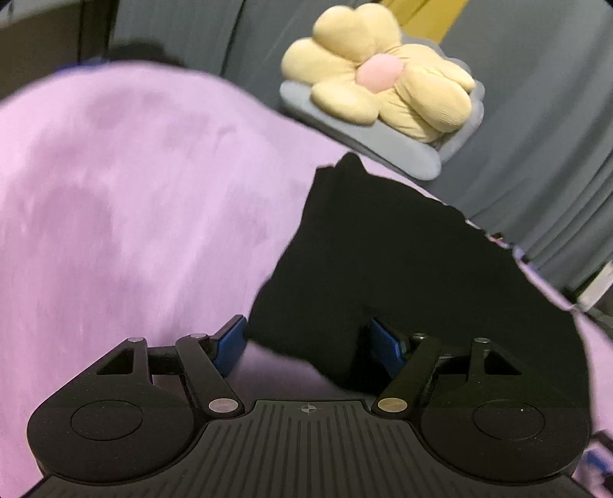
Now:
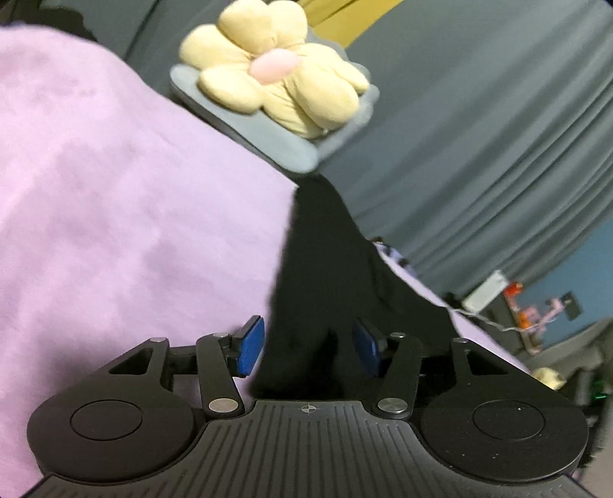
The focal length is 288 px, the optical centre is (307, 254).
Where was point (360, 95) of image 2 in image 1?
[469, 93]
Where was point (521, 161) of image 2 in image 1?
out of view
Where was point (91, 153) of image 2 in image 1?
[259, 194]
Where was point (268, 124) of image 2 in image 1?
[389, 133]
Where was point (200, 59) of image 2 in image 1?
[308, 74]
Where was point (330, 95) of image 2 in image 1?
[443, 99]
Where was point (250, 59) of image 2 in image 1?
[355, 68]
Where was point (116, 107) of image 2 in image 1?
[264, 142]
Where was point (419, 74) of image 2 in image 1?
[514, 63]
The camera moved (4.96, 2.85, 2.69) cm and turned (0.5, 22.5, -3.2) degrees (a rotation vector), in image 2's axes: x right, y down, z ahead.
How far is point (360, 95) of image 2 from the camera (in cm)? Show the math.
In image 1: (469, 93)
Lens distortion: too large to triangulate
Depth by eye ~ 67.7 cm
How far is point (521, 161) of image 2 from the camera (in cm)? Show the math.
In image 1: out of view, so can't triangulate
Depth by eye ~ 92.3 cm
